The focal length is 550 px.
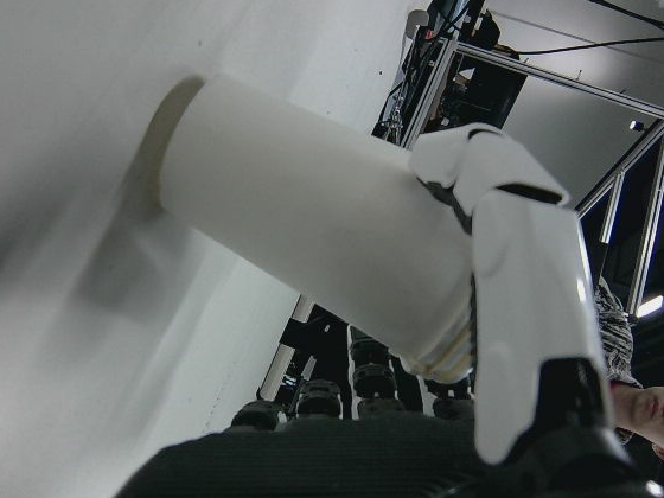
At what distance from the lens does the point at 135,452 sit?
0.874 feet

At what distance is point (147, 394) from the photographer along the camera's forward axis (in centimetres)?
25.5

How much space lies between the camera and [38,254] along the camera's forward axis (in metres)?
0.145

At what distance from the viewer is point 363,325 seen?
160mm

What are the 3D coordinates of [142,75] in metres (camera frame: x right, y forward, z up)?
(-0.056, 0.162, 0.051)

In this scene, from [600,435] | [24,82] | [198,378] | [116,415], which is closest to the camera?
[600,435]

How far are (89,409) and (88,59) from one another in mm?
130

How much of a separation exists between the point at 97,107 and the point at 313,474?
0.114 meters

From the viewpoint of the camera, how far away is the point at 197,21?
18.1 centimetres

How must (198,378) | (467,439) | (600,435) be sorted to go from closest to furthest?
(600,435), (467,439), (198,378)

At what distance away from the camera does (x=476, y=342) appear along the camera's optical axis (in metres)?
0.088

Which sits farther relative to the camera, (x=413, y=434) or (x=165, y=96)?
(x=165, y=96)

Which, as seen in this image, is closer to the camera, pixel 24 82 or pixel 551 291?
pixel 551 291

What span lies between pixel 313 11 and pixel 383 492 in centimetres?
26.3

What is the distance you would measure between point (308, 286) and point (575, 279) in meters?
0.100

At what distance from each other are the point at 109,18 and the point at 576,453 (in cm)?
14.0

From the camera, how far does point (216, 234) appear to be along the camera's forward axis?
18.6cm

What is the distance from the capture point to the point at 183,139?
0.181 m

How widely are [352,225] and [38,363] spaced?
0.102 m

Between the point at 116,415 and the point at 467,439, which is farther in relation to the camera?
the point at 116,415

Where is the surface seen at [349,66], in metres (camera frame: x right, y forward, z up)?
(0.013, 0.410, 0.135)

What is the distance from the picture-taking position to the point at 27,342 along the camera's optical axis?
0.154 meters

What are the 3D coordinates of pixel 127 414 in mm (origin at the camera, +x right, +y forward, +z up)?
(-90, 240, -73)
